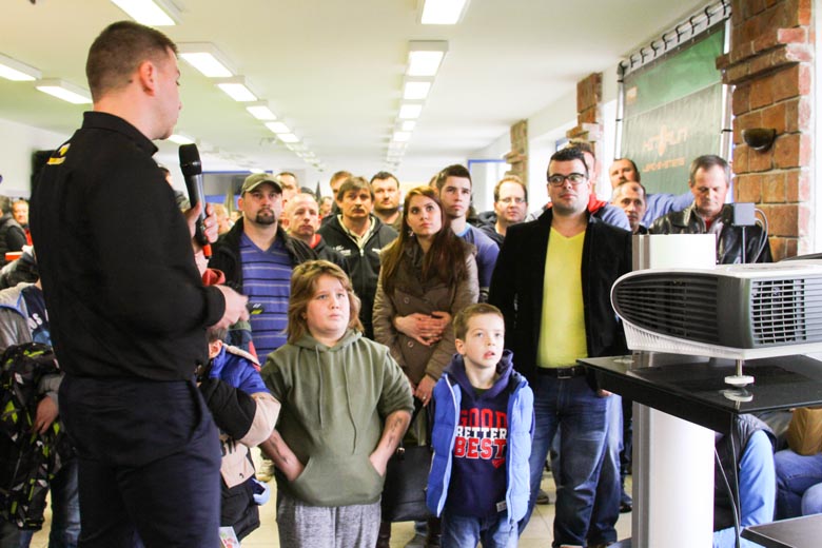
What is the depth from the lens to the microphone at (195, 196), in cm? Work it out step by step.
Opposite edges: (192, 143), (205, 257)
Physical size across the view ≈ 28.0 cm
Apparent size = √((205 − 192)² + (257 − 143)²) = 115 px
Focal length ≈ 700 px
Depth = focal length × physical size ÷ apparent size = 700 × 28.0 ÷ 115 = 170.4 cm
